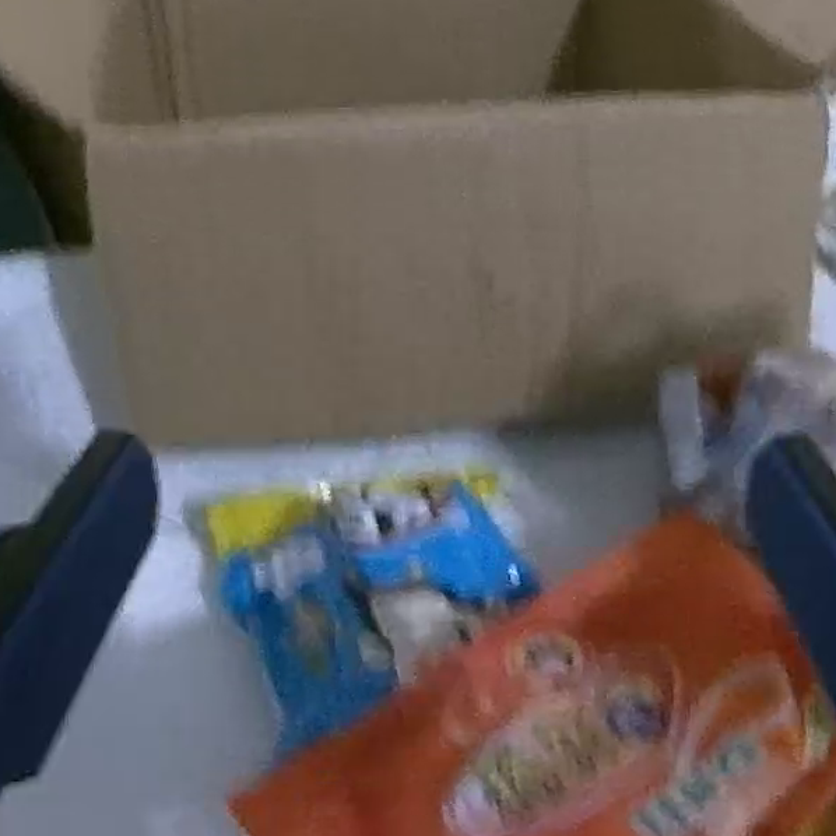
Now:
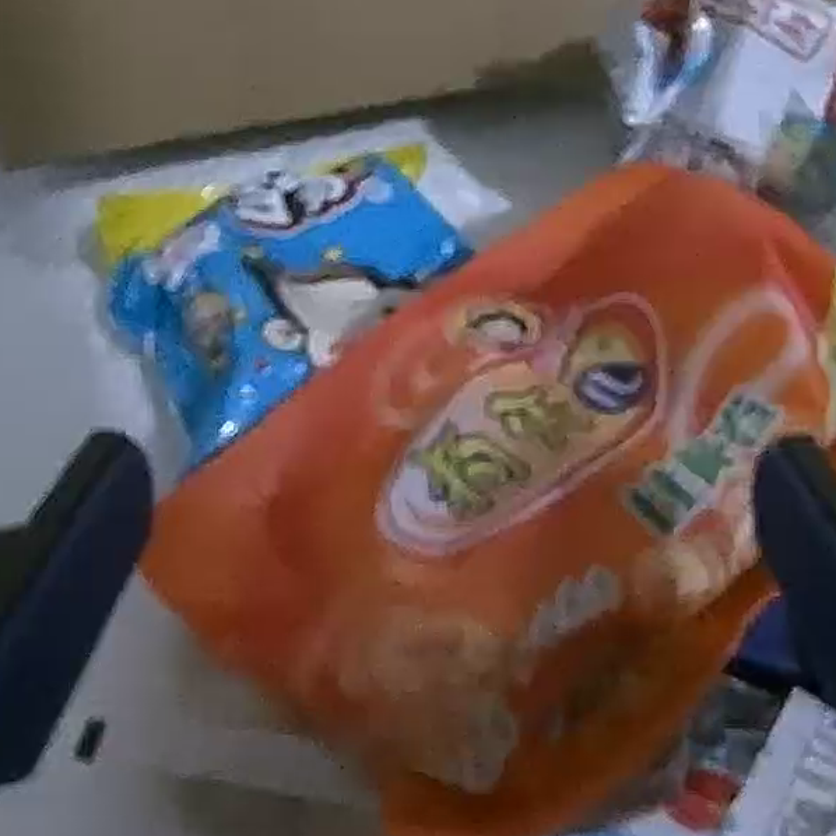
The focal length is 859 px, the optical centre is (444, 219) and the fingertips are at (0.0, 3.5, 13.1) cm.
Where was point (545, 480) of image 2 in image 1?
[574, 794]
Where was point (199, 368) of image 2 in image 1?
[299, 666]
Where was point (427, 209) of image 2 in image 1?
[497, 535]
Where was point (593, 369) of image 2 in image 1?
[623, 703]
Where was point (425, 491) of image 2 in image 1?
[481, 795]
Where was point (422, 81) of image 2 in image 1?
[501, 406]
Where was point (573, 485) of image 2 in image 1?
[594, 800]
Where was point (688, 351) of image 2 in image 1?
[699, 698]
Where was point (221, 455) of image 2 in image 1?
[316, 747]
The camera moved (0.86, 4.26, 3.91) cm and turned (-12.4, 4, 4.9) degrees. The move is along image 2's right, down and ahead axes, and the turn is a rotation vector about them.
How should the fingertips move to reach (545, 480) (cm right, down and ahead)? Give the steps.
Same point in image 1: (574, 794)
Lens distortion: too large to triangulate
Depth: about 14.0 cm
Right of the camera: about 1.7 cm
Down from the camera: about 4.4 cm
From the fingertips = (right, down, depth) - fingertips = (1.7, 4.4, 14.0) - (0.0, 3.5, 13.1) = (1.7, 0.9, 0.9) cm
If I closed now, would that point be between the fingertips? maybe
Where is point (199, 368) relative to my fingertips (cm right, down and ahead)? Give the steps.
Same point in image 1: (299, 666)
Lens distortion: too large to triangulate
Depth: about 18.2 cm
Right of the camera: about -5.4 cm
Down from the camera: about 3.3 cm
From the fingertips = (right, down, depth) - fingertips = (-5.4, 3.3, 18.2) - (0.0, 3.5, 13.1) = (-5.4, -0.2, 5.1) cm
If I closed now, would that point be between the fingertips? no
